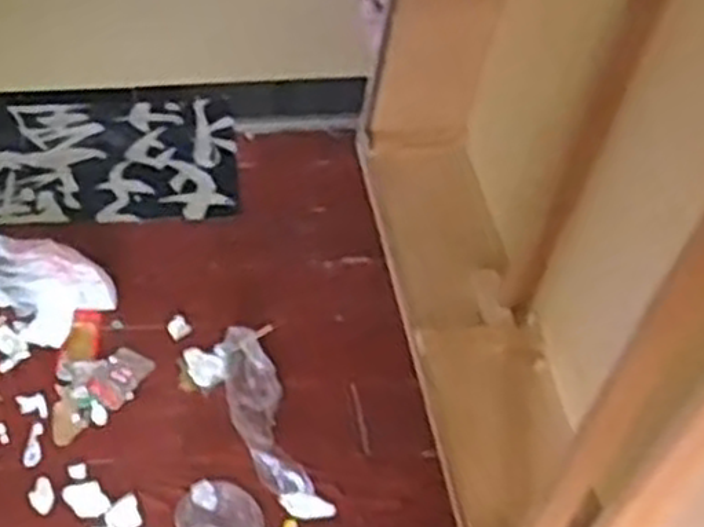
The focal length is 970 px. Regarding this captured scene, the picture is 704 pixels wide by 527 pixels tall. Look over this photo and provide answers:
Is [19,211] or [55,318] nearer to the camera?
[55,318]

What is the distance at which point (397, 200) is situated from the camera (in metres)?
2.039

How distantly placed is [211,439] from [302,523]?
0.197 metres

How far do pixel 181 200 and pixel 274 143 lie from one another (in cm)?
27.5

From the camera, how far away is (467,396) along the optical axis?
1.736 meters

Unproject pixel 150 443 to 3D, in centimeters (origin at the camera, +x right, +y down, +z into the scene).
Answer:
(-33.4, 30.3, 158.7)

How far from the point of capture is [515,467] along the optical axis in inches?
64.06

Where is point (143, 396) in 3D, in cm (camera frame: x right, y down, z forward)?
(-35.9, 23.2, 164.6)

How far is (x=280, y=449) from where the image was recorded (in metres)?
1.608

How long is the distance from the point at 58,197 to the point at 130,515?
765mm

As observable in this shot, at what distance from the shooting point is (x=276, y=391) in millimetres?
1691

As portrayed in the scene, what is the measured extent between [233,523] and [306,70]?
1.443 metres

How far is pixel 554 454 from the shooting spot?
162.8cm

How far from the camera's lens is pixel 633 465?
142.5 centimetres

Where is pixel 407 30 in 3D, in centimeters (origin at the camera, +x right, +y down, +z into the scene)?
(8.5, -44.1, 197.0)

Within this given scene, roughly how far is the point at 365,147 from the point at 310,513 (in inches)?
33.06

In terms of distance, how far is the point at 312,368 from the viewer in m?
1.743

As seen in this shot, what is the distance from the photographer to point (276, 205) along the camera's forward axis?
2024 mm

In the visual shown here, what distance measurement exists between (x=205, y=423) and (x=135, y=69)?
1.313 metres
